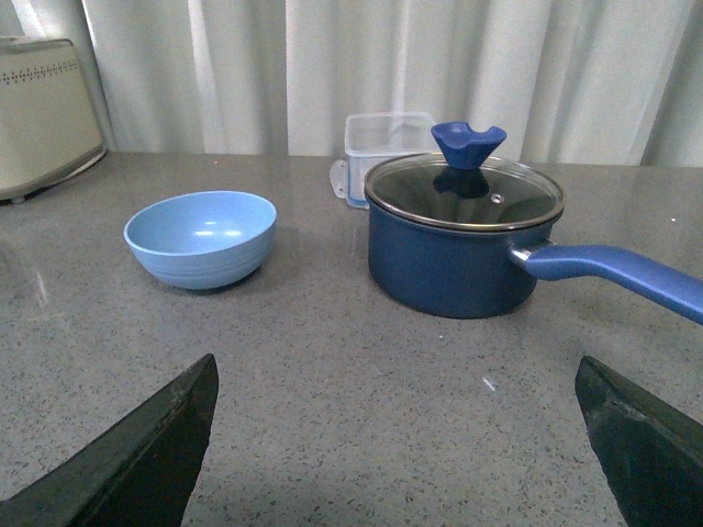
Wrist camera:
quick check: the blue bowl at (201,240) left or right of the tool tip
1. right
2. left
2
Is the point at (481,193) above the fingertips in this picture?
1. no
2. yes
2
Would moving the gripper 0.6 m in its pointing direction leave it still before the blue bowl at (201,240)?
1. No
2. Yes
1
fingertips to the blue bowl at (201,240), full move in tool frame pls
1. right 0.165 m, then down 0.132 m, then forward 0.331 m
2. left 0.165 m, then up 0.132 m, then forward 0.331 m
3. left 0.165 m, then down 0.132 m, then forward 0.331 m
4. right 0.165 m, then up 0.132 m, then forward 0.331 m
3
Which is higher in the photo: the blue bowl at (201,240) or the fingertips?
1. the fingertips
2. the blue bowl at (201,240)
2
